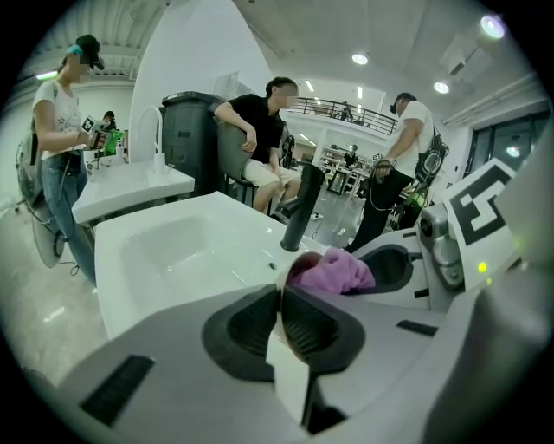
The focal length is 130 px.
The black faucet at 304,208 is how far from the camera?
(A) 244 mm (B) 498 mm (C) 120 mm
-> A
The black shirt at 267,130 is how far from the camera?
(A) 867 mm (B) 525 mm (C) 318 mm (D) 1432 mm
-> A
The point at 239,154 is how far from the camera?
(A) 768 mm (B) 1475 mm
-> A
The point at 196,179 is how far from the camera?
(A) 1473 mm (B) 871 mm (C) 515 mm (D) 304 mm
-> B
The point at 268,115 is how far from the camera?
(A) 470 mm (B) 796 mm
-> B
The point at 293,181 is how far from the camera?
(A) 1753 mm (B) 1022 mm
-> B
